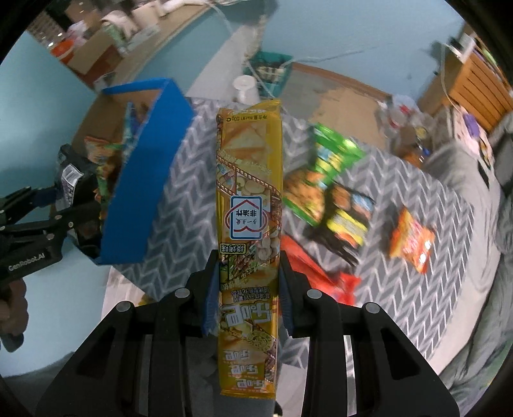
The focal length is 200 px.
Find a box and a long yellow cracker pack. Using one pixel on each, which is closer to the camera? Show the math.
Box: at (132, 209), depth ≈ 27.4 cm
Long yellow cracker pack: at (250, 159), depth ≈ 10.7 cm
Depths: 10.7 < 27.4
Closer: long yellow cracker pack
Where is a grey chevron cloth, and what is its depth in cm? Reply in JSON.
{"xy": [401, 297], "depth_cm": 22.3}
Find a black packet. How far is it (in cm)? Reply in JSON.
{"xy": [342, 229], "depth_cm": 24.1}
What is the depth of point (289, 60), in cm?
106.4
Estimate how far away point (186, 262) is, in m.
0.296
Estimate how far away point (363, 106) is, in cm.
102.0
